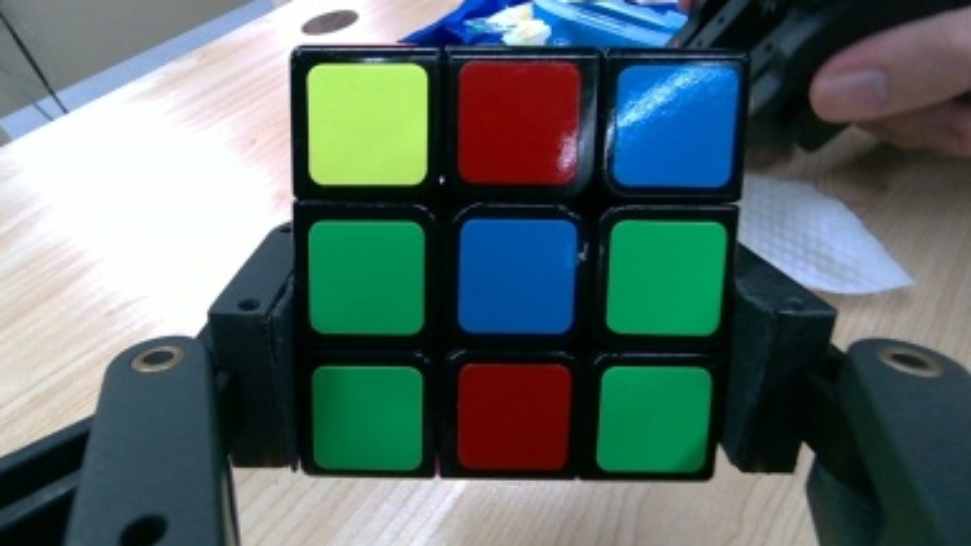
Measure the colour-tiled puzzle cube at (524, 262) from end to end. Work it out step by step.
Actual size ≈ 6.3 cm
Opposite edges: (297, 260), (731, 265)
Size in pixels = √((731 - 297)² + (265 - 260)²) = 434 px
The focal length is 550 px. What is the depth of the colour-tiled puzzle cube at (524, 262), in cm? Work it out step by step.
Distance = focal length × actual size / size in pixels = 550 × 6.3 / 434 = 8.0 cm
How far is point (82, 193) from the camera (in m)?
0.323
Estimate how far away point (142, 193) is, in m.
0.311
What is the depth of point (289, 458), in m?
0.081
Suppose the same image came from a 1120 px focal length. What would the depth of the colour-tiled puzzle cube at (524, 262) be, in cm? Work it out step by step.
Distance = focal length × actual size / size in pixels = 1120 × 6.3 / 434 = 16.3 cm
